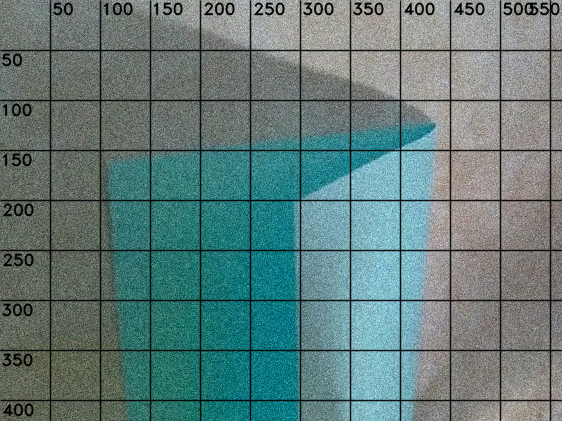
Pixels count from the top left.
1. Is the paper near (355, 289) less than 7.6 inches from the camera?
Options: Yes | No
Yes
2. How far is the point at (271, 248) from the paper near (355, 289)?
1 inch
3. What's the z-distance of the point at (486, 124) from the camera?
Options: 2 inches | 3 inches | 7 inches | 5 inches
7 inches
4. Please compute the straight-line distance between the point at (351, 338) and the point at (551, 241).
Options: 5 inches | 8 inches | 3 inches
8 inches
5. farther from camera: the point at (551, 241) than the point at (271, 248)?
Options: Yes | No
Yes
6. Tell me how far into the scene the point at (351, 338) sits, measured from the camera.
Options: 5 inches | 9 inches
5 inches
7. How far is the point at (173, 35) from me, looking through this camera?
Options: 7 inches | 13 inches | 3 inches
3 inches
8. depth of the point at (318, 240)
4 inches
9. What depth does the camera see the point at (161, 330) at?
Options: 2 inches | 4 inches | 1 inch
4 inches
